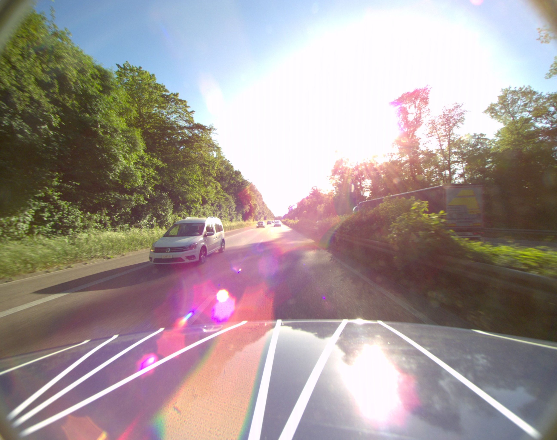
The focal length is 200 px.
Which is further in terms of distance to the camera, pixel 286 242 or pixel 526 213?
pixel 526 213

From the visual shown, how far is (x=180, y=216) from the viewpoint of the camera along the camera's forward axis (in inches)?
979

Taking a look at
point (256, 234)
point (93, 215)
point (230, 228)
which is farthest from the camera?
point (230, 228)

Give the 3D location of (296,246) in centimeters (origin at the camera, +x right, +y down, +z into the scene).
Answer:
(105, 151, 1189)

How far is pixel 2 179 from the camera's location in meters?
7.47

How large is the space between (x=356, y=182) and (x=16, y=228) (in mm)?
61699

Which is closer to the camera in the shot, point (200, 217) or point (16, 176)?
point (16, 176)

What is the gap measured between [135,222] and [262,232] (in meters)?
13.4

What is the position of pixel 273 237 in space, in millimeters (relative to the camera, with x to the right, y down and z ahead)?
(-570, 1458, 18854)

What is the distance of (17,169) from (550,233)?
29.4 meters

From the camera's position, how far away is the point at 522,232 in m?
14.5

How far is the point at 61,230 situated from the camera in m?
10.6

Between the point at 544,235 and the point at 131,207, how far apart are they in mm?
30004

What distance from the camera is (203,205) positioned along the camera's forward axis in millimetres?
32099

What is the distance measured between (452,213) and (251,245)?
13.0 metres

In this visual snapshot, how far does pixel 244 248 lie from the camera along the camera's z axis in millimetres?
11916

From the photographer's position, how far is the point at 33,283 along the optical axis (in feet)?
19.8

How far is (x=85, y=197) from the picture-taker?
1222 cm

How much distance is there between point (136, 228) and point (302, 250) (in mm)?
14291

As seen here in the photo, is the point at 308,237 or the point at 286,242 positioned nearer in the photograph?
the point at 286,242

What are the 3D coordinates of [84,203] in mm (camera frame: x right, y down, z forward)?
(-13084, -1241, 13090)

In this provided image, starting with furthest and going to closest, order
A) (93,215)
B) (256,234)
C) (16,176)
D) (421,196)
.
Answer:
1. (256,234)
2. (421,196)
3. (93,215)
4. (16,176)

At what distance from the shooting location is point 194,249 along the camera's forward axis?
701 centimetres
